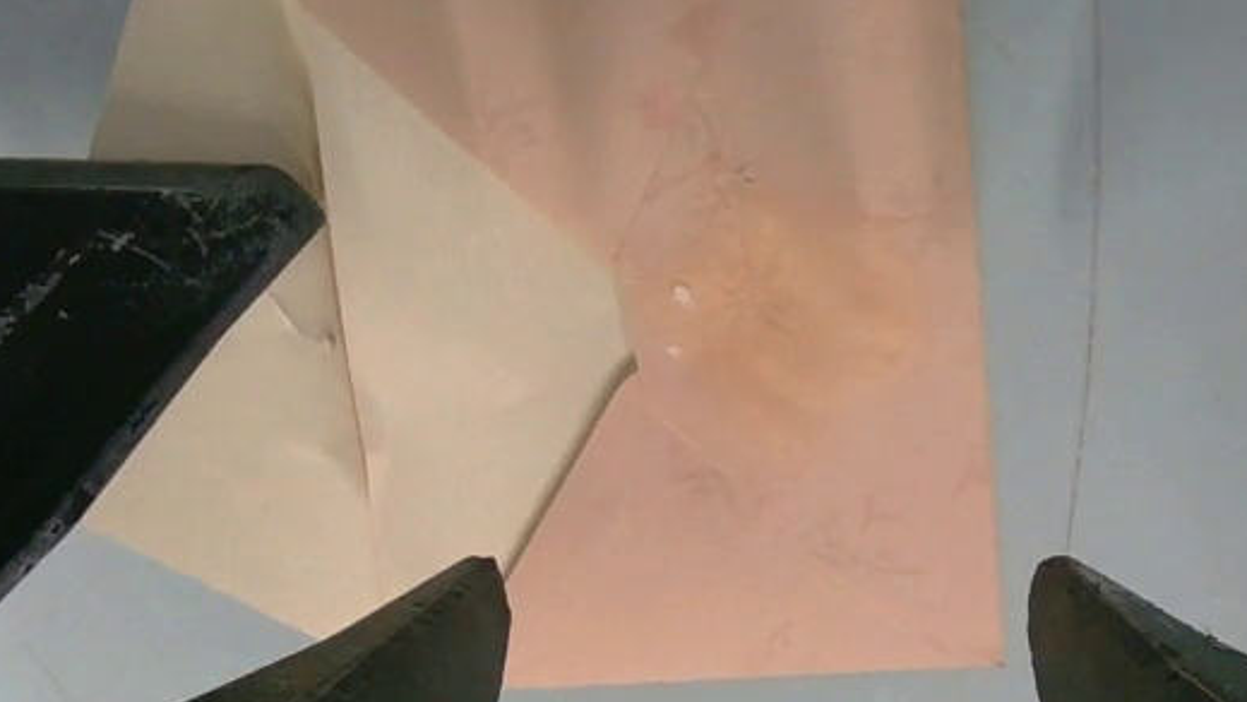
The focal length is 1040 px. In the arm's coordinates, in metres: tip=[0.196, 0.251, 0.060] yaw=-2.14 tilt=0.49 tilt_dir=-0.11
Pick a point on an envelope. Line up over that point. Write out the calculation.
Envelope: pixel (599, 87)
Spot straight below the gripper: (828, 436)
Offset right in the picture ≈ -0.040 m
Offset up in the picture ≈ 0.062 m
Picture right, in the arm's axes = (cos(yaw), sin(yaw)) = (cos(-2.14), sin(-2.14)) = (-0.539, -0.842)
Picture up, in the arm's axes = (-sin(yaw), cos(yaw)) = (0.842, -0.539)
Move = offset right × picture right + offset up × picture up = -0.040 × (-0.539, -0.842) + 0.062 × (0.842, -0.539) = (0.074, 0.000) m
Target = tip + move = (0.196, 0.251) + (0.074, 0.000) = (0.270, 0.251) m
Distance to move = √(0.074² + 0.000²) = 0.074 m
Lined up before the move (within 0.02 m)? 0.074 ≥ 0.02, so no
